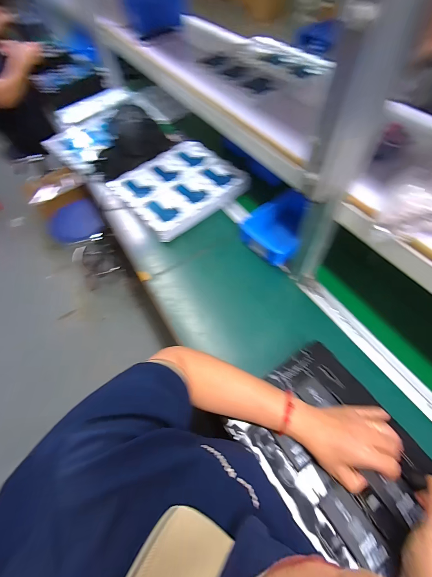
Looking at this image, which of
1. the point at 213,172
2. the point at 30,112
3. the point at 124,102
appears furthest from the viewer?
the point at 30,112

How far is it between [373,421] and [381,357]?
0.582 feet

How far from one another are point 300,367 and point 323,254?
0.748ft

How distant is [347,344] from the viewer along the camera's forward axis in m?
0.509

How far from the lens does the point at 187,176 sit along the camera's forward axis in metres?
0.742

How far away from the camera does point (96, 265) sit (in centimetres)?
144.8

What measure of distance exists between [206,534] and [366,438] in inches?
10.51

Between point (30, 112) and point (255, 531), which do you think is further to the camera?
point (30, 112)

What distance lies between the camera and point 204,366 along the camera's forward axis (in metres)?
0.386

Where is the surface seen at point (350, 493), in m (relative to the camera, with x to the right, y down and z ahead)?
(0.186, 0.283, 0.347)

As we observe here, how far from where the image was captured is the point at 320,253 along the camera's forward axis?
49.7 cm

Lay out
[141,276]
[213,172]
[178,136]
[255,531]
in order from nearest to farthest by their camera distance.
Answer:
[255,531] → [141,276] → [213,172] → [178,136]

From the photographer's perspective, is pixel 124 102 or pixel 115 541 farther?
pixel 124 102

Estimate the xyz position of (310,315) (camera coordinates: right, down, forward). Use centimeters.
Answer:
(21.6, 6.1, 56.8)

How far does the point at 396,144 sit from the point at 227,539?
545 mm

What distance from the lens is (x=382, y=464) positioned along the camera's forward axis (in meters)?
0.318

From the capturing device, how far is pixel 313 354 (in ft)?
1.453

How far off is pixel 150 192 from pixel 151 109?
57.8cm

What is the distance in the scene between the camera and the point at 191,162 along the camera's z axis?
77.9 centimetres

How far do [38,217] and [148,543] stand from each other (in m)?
1.770

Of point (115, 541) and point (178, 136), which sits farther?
point (178, 136)

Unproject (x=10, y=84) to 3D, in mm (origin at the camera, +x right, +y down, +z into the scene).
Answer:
(-933, -925, 1094)

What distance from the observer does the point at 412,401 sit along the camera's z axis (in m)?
0.451
